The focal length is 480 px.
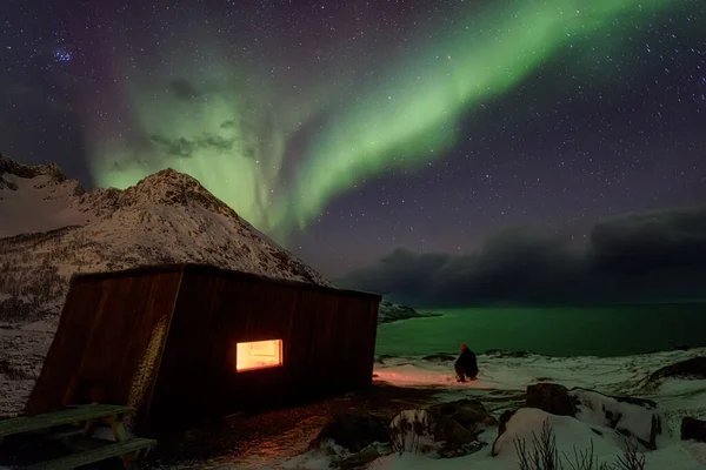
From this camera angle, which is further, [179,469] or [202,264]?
[202,264]

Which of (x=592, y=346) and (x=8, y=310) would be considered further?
(x=592, y=346)

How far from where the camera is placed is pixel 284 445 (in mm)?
8906

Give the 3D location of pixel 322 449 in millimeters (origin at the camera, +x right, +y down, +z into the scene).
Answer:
(-505, 3613, 8109)

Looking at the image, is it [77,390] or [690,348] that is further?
[690,348]

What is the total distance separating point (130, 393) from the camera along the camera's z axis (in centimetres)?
941

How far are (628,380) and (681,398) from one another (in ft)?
25.5

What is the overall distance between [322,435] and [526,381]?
40.5ft

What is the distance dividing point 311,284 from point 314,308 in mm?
815

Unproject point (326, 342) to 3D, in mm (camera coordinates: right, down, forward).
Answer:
(-773, 3145, 14078)

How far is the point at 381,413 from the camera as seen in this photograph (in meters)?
11.8

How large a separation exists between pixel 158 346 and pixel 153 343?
128mm

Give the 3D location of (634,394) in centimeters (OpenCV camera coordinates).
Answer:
(763, 432, 1305)

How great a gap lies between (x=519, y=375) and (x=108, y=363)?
16169mm

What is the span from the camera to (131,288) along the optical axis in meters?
10.4

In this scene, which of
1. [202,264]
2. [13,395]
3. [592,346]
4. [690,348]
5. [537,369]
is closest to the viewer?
[202,264]

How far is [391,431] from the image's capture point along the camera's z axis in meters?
7.96

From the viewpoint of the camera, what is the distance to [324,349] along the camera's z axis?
13953 millimetres

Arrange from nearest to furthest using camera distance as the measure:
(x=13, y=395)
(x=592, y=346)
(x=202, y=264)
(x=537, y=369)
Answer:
1. (x=202, y=264)
2. (x=13, y=395)
3. (x=537, y=369)
4. (x=592, y=346)

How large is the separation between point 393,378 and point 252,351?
8412mm

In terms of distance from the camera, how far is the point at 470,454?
23.3 ft

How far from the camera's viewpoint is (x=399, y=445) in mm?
7488

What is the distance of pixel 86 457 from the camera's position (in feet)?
20.3
